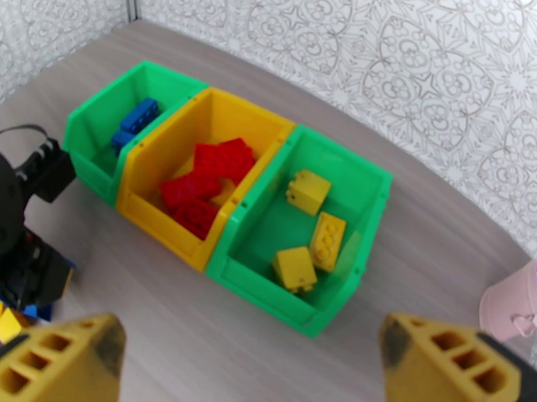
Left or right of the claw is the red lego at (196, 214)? Left.
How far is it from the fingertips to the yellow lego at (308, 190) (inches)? 9.8 in.
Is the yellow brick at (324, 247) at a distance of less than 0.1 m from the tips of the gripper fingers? No.
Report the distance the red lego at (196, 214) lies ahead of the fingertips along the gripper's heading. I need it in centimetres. 20.6 cm.
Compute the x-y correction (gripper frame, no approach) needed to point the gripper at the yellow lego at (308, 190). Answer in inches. 2.2 in to the right / 2.6 in down.
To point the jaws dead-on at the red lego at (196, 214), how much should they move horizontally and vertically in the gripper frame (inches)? 2.6 in to the left / 3.2 in down.
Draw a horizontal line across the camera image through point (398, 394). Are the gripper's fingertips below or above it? Above.
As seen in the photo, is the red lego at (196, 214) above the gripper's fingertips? Yes.
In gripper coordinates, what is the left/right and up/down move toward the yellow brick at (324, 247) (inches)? 2.8 in to the right / 4.5 in down.
